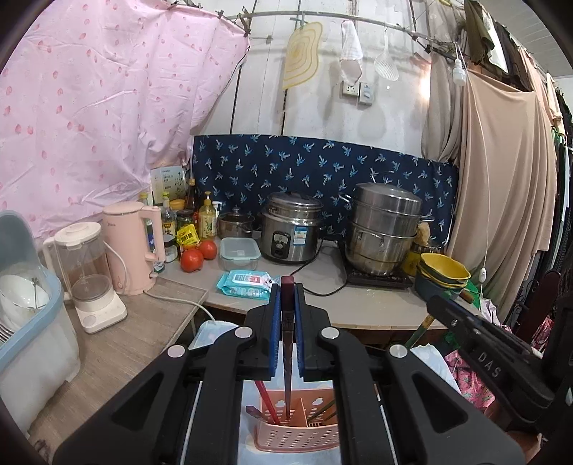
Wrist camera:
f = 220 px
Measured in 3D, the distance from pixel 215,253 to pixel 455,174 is 1281 millimetres.
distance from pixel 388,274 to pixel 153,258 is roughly 816 millimetres
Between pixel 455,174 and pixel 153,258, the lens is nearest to pixel 153,258.
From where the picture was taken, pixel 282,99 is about 1042 millimetres away.
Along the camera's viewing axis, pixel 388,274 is 787 millimetres out.
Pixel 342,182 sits 1041 millimetres from the camera.
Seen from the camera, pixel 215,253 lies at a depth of 843 millimetres.
